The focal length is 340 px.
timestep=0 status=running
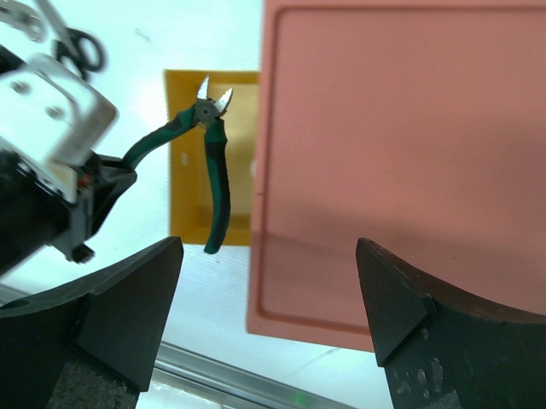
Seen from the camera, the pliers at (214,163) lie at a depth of 279 mm.
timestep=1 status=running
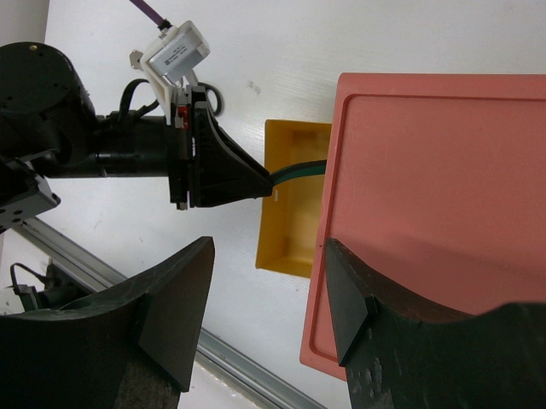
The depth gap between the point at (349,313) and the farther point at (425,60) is 275 mm.
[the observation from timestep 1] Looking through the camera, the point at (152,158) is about 287 mm away.
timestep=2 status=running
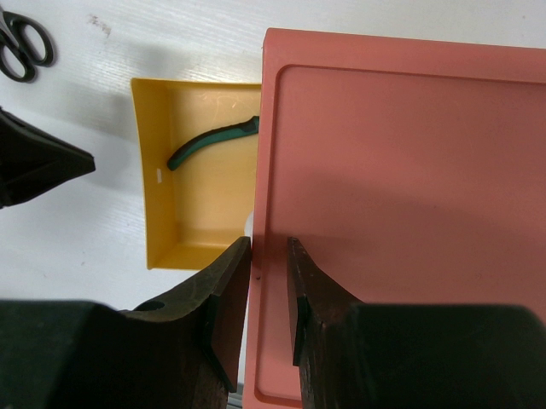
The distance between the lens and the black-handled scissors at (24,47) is 344 mm.
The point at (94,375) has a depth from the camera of 38 mm.
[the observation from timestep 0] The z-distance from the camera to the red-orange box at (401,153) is 166 mm.
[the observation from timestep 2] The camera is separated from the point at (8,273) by 427 mm.
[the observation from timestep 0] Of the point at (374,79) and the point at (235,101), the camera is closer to the point at (374,79).
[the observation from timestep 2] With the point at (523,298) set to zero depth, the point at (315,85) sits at -21 mm.
